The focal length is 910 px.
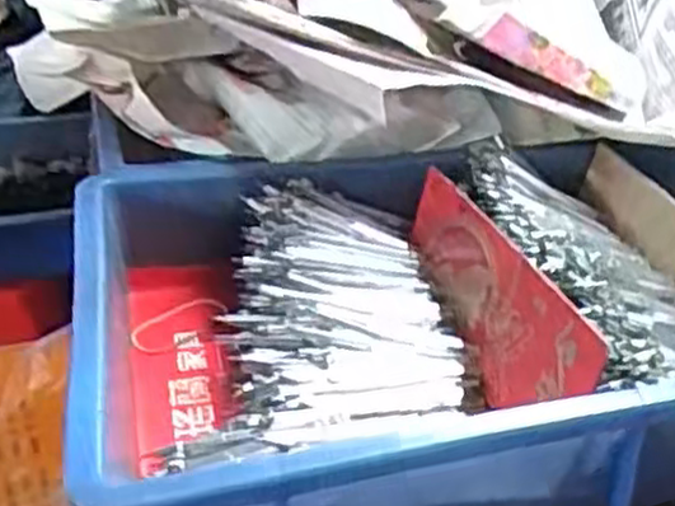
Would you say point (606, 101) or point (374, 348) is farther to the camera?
point (606, 101)

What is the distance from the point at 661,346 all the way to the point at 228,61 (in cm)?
34.6

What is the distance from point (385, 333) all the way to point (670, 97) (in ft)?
0.818

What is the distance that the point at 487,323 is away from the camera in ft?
1.598

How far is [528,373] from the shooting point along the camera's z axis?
43.5 centimetres

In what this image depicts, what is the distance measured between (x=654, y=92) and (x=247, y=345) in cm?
30.3

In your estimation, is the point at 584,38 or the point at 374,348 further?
the point at 584,38

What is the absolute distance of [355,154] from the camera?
0.581 metres

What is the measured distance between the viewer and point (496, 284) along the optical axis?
1.570ft

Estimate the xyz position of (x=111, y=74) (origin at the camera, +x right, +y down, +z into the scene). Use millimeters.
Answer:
(-137, -109, 611)

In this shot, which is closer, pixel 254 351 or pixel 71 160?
pixel 254 351

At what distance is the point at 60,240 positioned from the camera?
902 mm

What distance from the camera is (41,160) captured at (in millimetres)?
1164

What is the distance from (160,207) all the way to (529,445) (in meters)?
0.308

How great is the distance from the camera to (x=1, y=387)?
2.493 ft

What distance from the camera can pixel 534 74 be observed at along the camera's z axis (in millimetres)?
591

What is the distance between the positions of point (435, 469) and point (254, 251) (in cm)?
23.4

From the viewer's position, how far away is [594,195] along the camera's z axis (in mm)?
614

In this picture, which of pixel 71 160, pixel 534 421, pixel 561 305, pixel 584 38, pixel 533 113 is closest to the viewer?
pixel 534 421

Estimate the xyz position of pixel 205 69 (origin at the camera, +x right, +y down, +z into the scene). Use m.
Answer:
(-0.081, -0.117, 0.621)

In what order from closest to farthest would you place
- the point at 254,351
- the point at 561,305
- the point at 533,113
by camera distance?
the point at 561,305
the point at 254,351
the point at 533,113

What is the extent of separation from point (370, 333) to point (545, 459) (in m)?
0.154

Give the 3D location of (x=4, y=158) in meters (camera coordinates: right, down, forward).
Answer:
(-0.388, -0.108, 1.182)
